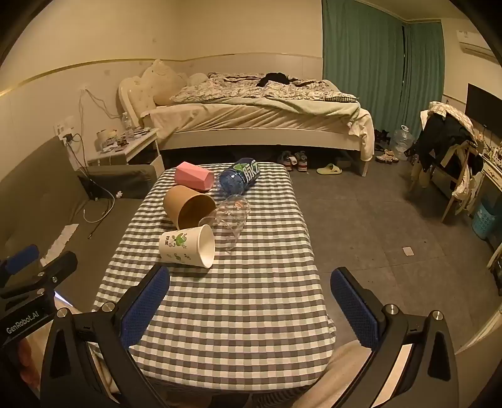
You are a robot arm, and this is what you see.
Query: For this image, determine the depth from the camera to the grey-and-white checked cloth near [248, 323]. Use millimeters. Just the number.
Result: 238
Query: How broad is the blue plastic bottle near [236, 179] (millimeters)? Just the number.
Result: 67
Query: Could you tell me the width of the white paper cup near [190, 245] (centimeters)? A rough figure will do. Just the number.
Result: 6
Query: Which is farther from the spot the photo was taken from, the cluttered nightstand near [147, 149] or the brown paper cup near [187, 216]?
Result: cluttered nightstand
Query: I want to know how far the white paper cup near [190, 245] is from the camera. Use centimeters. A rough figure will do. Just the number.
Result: 28
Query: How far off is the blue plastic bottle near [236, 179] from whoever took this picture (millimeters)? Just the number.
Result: 436
